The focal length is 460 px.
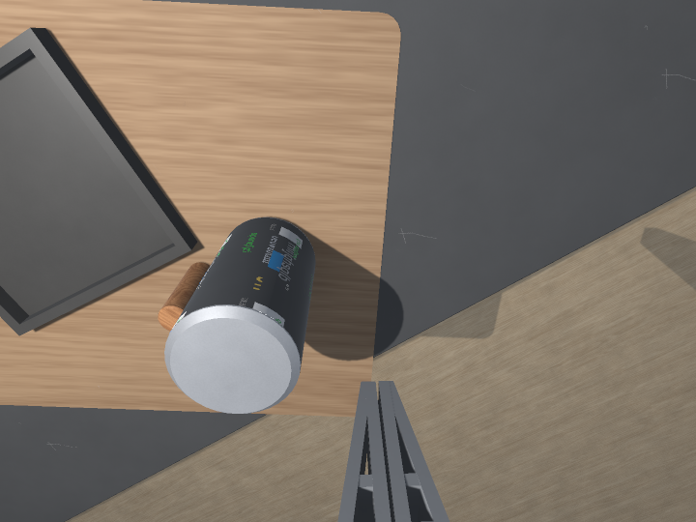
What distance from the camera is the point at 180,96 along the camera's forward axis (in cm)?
28.1

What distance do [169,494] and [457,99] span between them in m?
1.656

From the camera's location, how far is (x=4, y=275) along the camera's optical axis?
1.091 ft

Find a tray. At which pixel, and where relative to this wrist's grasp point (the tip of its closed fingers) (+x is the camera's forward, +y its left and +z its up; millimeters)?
(70, 192), offset (188, 193, 81)

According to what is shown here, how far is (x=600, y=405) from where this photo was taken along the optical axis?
4.421ft

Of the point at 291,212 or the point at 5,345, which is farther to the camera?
the point at 5,345

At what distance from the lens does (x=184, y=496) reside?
1.526 meters

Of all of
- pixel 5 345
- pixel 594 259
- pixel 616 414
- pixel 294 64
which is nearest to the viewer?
pixel 294 64

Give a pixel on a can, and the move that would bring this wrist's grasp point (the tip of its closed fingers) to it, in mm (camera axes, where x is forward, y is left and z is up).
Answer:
(246, 320), offset (91, 54, 8)

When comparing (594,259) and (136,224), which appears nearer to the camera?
(136,224)

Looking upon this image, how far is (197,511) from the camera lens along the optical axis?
156.1 centimetres

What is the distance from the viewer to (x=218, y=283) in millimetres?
230

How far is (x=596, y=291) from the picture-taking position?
3.861 ft

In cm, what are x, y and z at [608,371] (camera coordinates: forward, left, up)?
(129.2, -73.5, -31.2)

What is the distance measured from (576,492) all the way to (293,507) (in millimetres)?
944

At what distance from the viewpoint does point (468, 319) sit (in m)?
1.215

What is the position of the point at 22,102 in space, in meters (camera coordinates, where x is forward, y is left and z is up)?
(0.280, 0.199, 0.097)

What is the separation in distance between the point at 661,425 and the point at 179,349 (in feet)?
5.316

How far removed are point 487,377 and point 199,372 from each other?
1210mm

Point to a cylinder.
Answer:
(182, 295)
